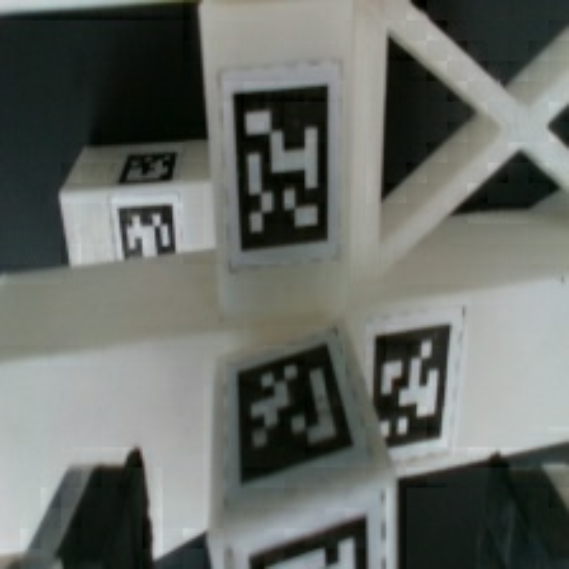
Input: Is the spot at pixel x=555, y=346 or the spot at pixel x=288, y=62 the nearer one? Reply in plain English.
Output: Between the spot at pixel x=555, y=346 and the spot at pixel x=288, y=62, the one more in the foreground is the spot at pixel x=288, y=62.
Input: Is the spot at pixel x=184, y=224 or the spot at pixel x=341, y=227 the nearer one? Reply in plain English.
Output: Between the spot at pixel x=184, y=224 and the spot at pixel x=341, y=227, the one more in the foreground is the spot at pixel x=341, y=227.
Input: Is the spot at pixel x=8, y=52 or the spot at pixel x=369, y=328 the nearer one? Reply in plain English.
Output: Between the spot at pixel x=8, y=52 and the spot at pixel x=369, y=328, the one more in the foreground is the spot at pixel x=369, y=328.
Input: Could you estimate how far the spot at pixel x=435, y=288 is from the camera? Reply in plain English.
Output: The range from the camera to the spot at pixel x=435, y=288 is 103 mm.
